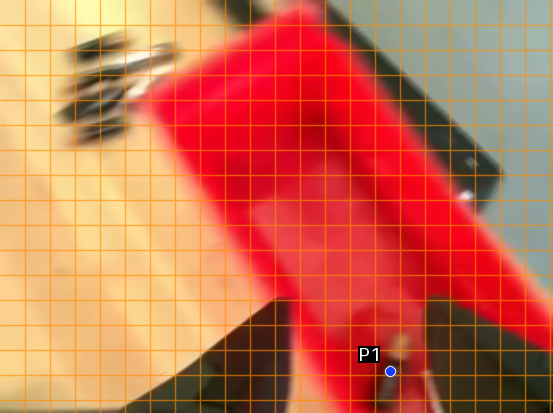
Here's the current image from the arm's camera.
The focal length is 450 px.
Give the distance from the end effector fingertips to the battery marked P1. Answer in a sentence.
It's 18.2 centimeters.

